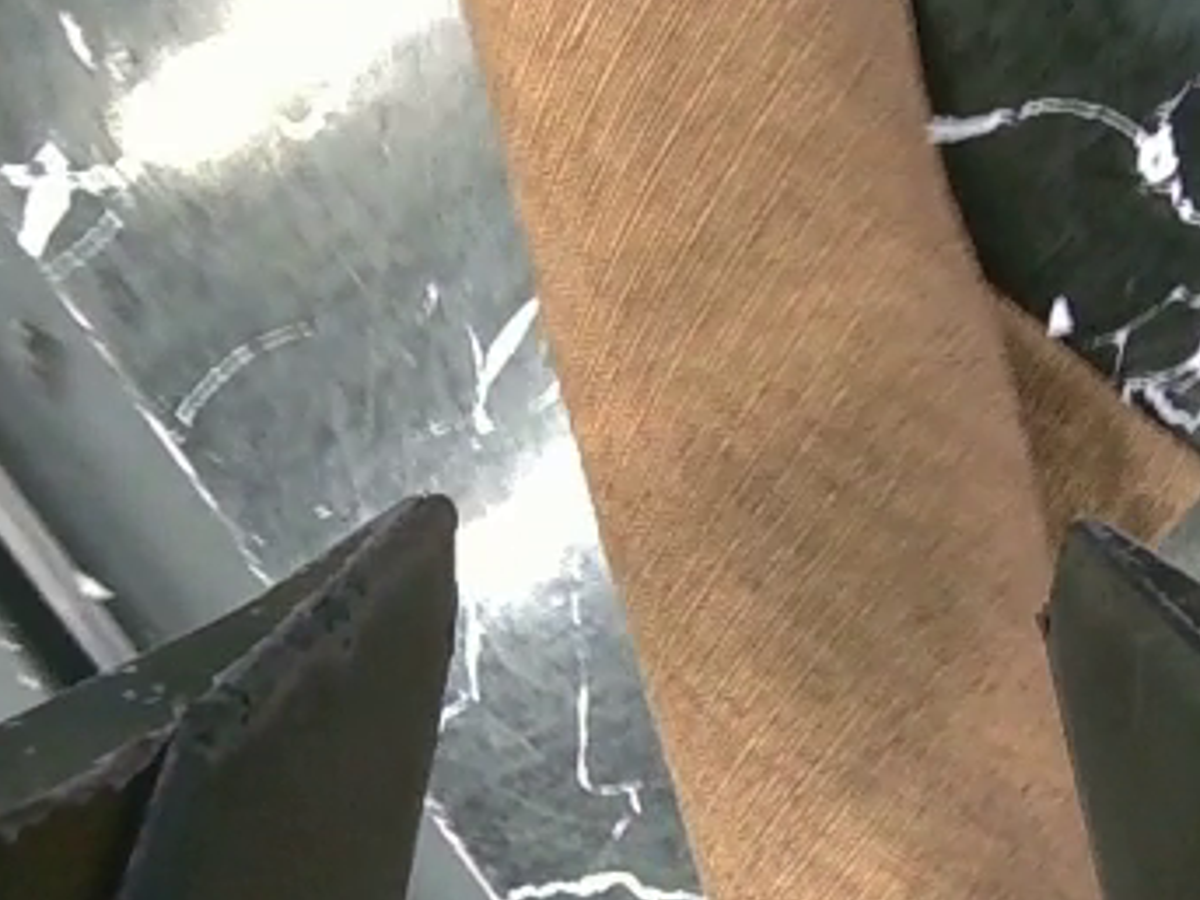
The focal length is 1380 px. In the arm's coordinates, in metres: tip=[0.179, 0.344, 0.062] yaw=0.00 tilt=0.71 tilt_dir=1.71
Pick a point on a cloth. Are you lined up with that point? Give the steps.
Cloth: pixel (802, 390)
Going straight down, the gripper lands at: (750, 513)
Gap right in the picture ≈ 0.006 m
Gap up in the picture ≈ 0.015 m
Picture right, in the arm's axes = (cos(yaw), sin(yaw)) = (cos(0.00), sin(0.00)) = (1.000, 0.000)
Picture up, in the arm's axes = (-sin(yaw), cos(yaw)) = (0.000, 1.000)
Move = gap right · picture right + gap up · picture up = 0.006 · (1.000, 0.000) + 0.015 · (0.000, 1.000) = (0.006, 0.015) m
Goal = tip + move = (0.179, 0.344) + (0.006, 0.015) = (0.185, 0.359) m
Length of the move = √(0.006² + 0.015²) = 0.016 m
Lined up (within 0.02 m)? 0.016 < 0.02, so yes
